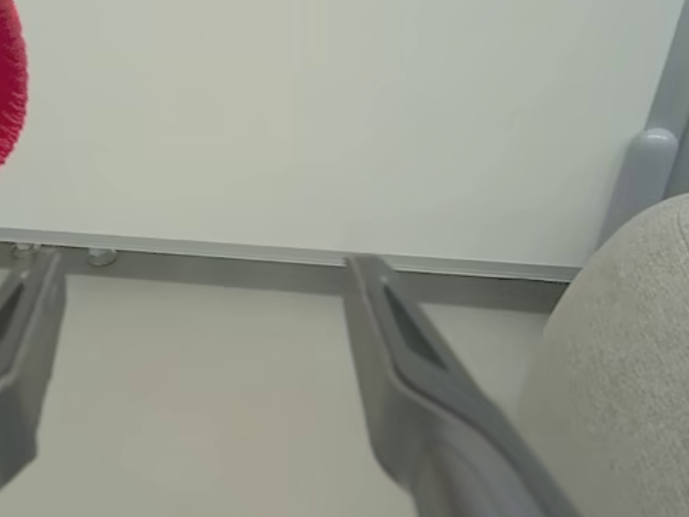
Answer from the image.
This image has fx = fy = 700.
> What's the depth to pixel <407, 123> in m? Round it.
0.66
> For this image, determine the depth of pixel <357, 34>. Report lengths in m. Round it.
0.61
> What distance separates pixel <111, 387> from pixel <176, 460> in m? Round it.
0.11
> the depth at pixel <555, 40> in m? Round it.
0.62
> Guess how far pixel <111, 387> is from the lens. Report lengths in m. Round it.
0.68
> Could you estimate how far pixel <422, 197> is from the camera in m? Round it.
0.71
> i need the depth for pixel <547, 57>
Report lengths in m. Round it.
0.63
